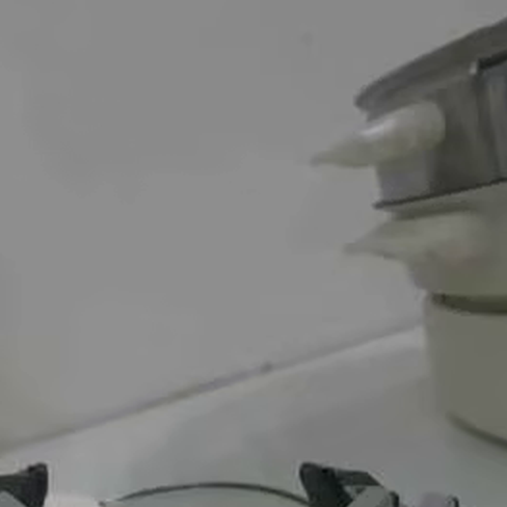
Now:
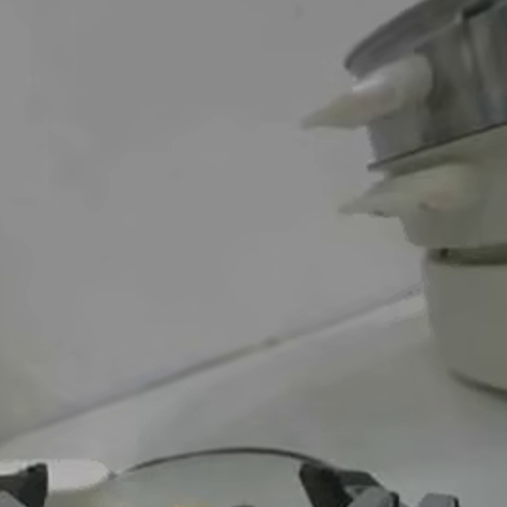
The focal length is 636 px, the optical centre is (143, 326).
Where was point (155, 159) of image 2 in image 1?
[157, 181]
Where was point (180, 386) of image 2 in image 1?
[173, 411]
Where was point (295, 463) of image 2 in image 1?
[290, 504]
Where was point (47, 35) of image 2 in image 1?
[54, 53]
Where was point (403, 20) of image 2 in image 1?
[417, 66]
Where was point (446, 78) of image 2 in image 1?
[458, 126]
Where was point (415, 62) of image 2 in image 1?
[427, 109]
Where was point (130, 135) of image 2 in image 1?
[133, 157]
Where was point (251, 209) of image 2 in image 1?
[252, 235]
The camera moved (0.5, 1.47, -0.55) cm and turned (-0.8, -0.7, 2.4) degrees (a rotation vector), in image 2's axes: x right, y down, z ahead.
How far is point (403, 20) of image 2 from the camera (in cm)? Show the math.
Same point in image 1: (417, 66)
Lens distortion: small
With the camera's turn undone = (417, 66) rotated by (0.8, 0.7, -2.4) degrees = (416, 43)
Parallax in y = 43 − 20 = 23 px
Pixels from centre = 43 − 326 = -283 px
Depth = (focal length × move down − pixels from centre × move ahead) ÷ parallax = (636 × 1.47 − (-283) × (-0.55)) ÷ 23 = (934.92 − 155.65) ÷ 23 = 779.27 ÷ 23 = 33.9 cm
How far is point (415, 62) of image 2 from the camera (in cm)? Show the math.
Same point in image 1: (427, 109)
Lens distortion: small
With the camera's turn undone = (427, 109) rotated by (0.8, 0.7, -2.4) degrees = (428, 86)
Parallax in y = 86 − 62 = 24 px
Pixels from centre = 86 − 326 = -240 px
Depth = (focal length × move down − pixels from centre × move ahead) ÷ parallax = (636 × 1.47 − (-240) × (-0.55)) ÷ 24 = (934.92 − 132) ÷ 24 = 802.92 ÷ 24 = 33.5 cm
